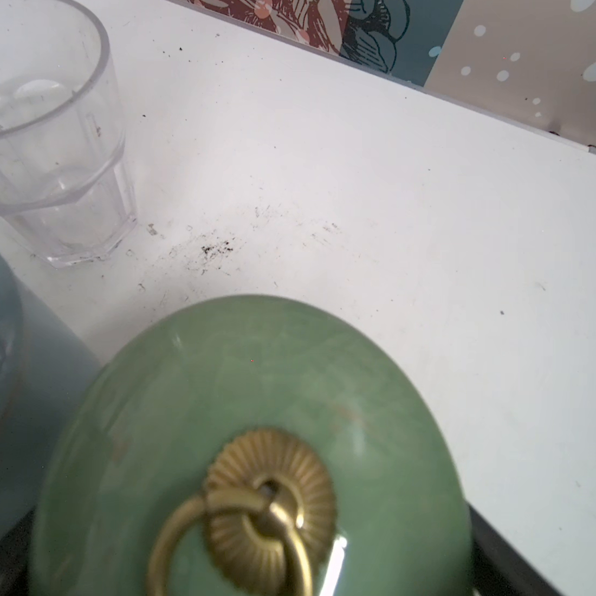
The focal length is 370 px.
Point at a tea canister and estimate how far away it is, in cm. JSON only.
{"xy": [306, 466], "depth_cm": 6.0}
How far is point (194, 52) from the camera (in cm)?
28.3
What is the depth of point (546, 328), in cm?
18.9
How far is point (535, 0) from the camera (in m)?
0.268
